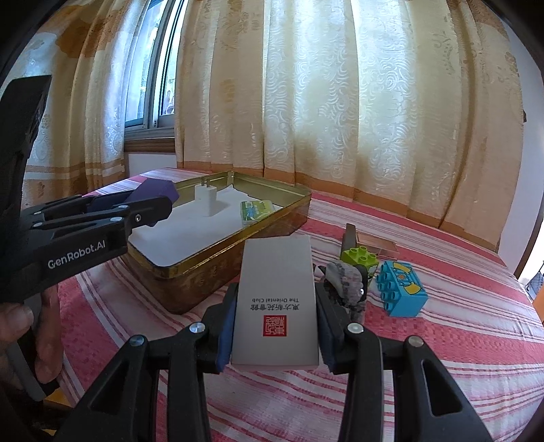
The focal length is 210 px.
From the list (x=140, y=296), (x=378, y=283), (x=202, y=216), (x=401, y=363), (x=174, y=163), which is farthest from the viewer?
(x=174, y=163)

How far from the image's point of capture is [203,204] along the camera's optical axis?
1.060ft

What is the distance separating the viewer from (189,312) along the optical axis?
16.7 cm

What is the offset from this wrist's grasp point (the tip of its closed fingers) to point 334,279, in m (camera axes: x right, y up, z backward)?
(0.048, -0.001, -0.034)

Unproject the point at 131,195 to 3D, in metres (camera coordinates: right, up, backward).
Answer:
(-0.126, 0.034, -0.150)

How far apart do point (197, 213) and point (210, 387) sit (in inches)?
10.93

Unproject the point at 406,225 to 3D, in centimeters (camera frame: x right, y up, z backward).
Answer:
(30.5, 2.0, -41.6)

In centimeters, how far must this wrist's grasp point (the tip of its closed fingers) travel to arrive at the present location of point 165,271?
8.4

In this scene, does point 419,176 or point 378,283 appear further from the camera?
point 419,176

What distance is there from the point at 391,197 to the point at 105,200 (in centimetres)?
54.5

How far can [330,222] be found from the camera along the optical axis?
377mm

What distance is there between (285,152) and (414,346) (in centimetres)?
50.8

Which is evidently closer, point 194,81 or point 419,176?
point 419,176

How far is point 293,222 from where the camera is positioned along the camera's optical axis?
0.310 metres

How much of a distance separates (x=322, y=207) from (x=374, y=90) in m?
0.318

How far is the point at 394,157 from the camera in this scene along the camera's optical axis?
0.406 m

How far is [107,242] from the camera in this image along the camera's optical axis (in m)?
0.076

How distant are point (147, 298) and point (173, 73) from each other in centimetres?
103.2

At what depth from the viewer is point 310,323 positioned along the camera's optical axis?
9.0 cm

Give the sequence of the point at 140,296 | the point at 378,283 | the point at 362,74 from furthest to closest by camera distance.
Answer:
the point at 362,74
the point at 378,283
the point at 140,296

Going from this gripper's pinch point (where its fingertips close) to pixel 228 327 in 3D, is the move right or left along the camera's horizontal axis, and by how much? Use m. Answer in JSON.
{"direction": "left", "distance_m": 0.022}

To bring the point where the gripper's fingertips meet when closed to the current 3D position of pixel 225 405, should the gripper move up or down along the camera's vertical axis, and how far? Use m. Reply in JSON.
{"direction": "down", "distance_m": 0.076}

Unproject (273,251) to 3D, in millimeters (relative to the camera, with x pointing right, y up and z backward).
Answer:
(0, -10, -120)

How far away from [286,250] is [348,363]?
2.81 inches

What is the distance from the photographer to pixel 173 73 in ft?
2.229

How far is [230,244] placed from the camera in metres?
0.194

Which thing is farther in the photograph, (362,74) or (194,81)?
(194,81)
